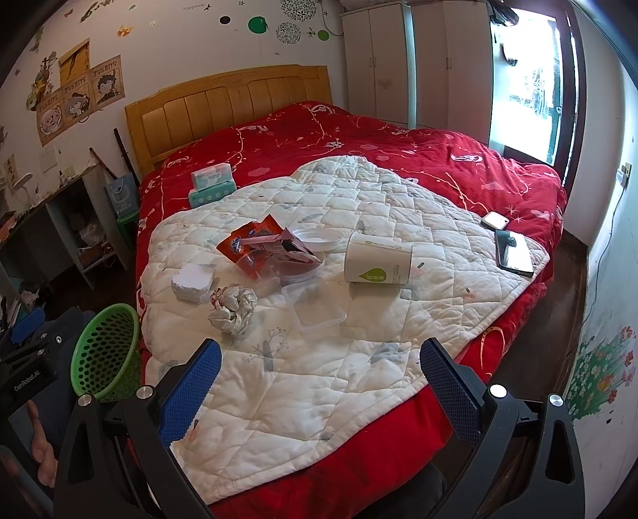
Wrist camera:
Find the real distance, not the image one, between the white foam block at (x=192, y=282) and the white quilt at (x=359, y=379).
About 27.1 cm
Find the real distance, not the image one, between the crumpled paper ball at (x=233, y=310) and the red snack wrapper at (x=249, y=242).
About 8.9 cm
Find the real distance, not the image one, between the paper cup at (x=378, y=264) and the phone at (x=514, y=258).
About 30.5 cm
i need the depth for the white quilt
About 24.0 cm
What's the actual width across the crumpled paper ball?
About 5.1 cm
